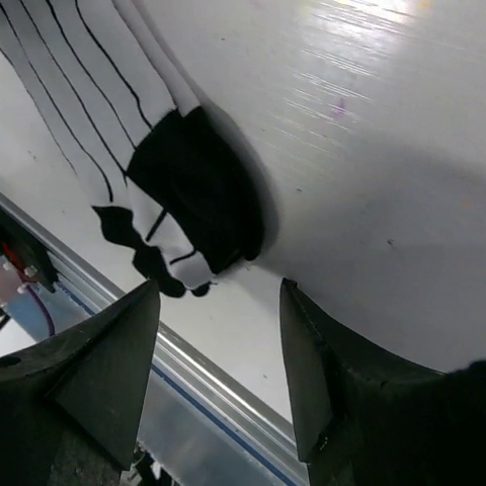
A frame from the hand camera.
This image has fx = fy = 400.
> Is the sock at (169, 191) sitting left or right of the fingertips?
left
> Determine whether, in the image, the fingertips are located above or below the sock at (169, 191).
below
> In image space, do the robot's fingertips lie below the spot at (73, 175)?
yes
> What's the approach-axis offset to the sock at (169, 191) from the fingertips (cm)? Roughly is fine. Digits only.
2
